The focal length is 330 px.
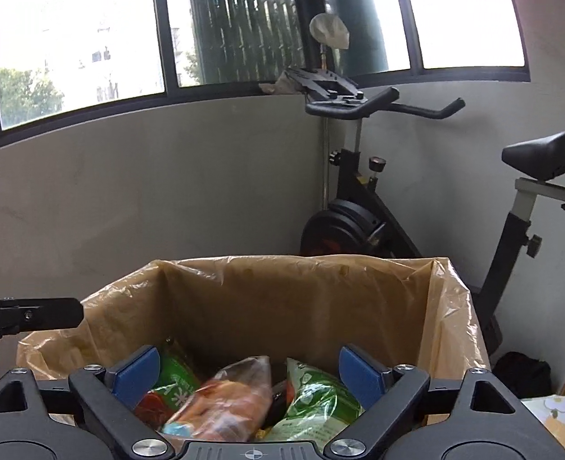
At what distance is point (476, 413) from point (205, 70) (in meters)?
1.53

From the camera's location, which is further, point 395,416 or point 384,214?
point 384,214

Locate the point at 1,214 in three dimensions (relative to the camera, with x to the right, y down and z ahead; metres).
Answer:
(-0.893, -0.088, 0.832)

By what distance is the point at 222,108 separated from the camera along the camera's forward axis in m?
1.21

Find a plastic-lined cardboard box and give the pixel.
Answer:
(301, 302)

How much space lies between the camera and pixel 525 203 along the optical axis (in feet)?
2.09

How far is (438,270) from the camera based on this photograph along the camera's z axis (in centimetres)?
26.3

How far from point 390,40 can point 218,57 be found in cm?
74.3

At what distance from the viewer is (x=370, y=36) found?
1308 millimetres

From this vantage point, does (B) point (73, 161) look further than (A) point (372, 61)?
No

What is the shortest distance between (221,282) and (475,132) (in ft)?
3.18

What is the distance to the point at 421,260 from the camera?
27.5 cm

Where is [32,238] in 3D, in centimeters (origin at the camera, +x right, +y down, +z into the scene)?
(-80.9, -0.1, 90.5)

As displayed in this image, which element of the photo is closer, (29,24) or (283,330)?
(283,330)

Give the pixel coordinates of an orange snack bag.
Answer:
(229, 398)

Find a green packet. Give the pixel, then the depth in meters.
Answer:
[174,376], 0.284 meters

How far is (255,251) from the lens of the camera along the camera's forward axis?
1.38 m

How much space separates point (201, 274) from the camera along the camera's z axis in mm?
341

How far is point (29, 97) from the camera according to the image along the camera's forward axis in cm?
95.8

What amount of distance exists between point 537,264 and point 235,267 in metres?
0.96
